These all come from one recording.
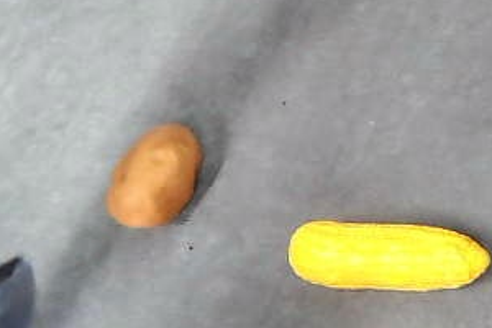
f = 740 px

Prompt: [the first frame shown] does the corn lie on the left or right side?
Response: Right.

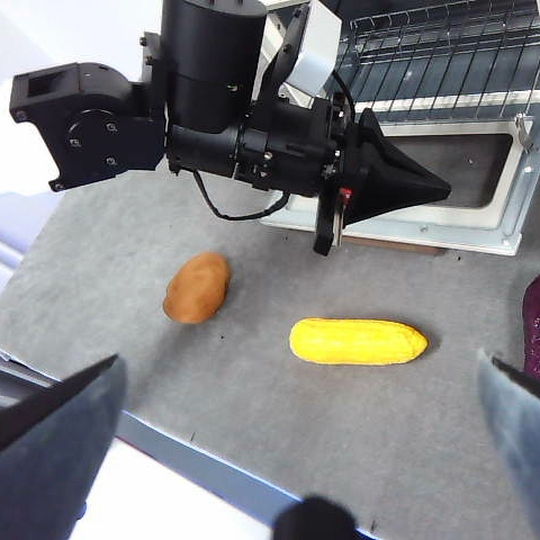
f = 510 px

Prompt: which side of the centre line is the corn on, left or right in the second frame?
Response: Right.

